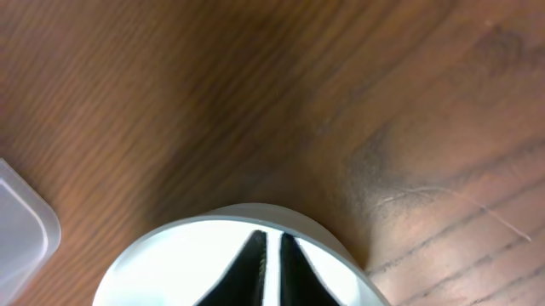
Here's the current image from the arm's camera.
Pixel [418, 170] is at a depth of 11.9 cm.
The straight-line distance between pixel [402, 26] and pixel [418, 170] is 6.1 cm.
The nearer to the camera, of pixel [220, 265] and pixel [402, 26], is pixel [402, 26].
